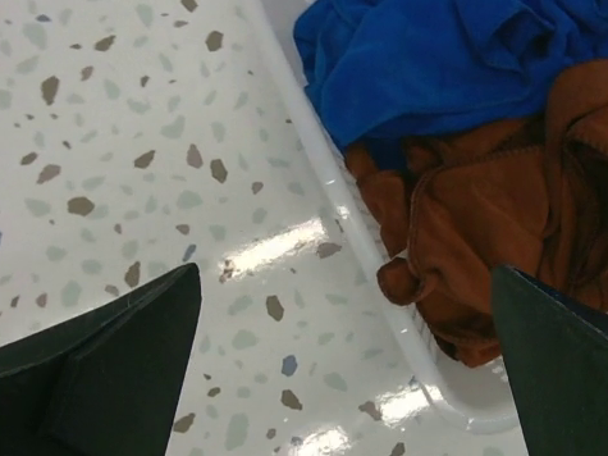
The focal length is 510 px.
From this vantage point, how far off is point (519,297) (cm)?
About 12.2 cm.
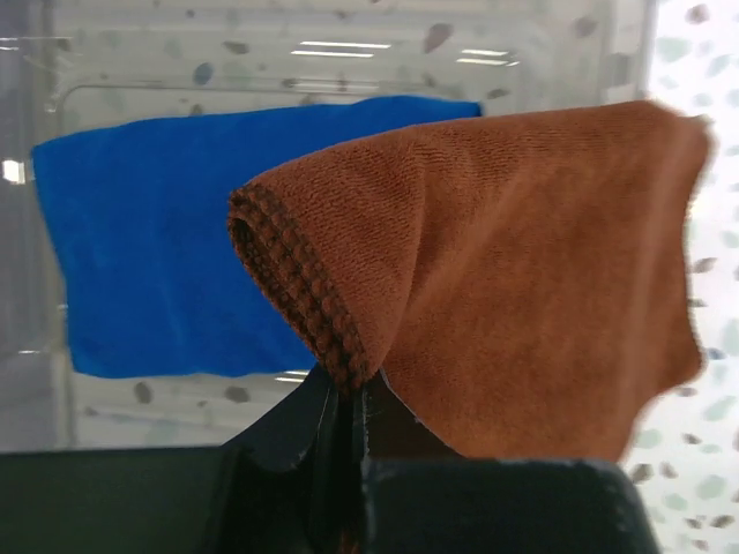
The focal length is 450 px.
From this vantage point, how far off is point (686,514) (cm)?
About 32.2 cm.
